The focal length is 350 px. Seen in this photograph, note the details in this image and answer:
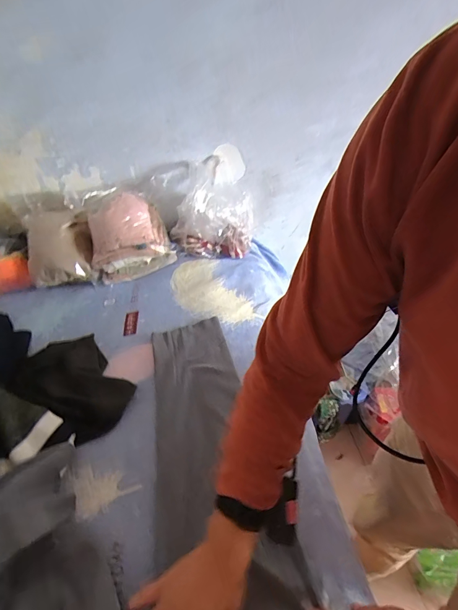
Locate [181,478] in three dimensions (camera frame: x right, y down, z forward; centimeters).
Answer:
(-7.2, 26.3, 53.7)

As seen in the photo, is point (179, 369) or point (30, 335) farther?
point (30, 335)

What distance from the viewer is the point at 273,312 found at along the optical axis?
1.254 ft

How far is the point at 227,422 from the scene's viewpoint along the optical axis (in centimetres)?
59.5

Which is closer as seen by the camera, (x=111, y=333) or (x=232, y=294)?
(x=111, y=333)

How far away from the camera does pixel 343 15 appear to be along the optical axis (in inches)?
31.21

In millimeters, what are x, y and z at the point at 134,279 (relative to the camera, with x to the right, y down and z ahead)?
(-242, -64, 910)

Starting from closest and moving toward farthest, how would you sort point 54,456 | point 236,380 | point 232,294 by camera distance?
point 54,456
point 236,380
point 232,294

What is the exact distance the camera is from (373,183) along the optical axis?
0.235 m

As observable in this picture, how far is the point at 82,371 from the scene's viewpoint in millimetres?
670

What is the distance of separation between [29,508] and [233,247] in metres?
0.678

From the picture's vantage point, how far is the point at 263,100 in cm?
85.3

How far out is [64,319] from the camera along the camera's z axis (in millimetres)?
816

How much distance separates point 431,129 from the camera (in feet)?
0.677

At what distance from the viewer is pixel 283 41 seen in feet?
2.577

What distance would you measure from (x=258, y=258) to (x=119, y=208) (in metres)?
0.383

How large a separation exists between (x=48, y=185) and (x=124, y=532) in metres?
0.881

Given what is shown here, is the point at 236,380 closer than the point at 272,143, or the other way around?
the point at 236,380

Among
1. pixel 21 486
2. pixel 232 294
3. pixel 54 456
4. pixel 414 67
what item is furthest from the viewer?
pixel 232 294

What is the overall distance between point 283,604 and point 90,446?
359 mm

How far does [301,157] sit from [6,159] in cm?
74.8

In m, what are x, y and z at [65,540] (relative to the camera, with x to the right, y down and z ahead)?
(-0.218, 0.315, 0.473)

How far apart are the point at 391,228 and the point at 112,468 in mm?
533
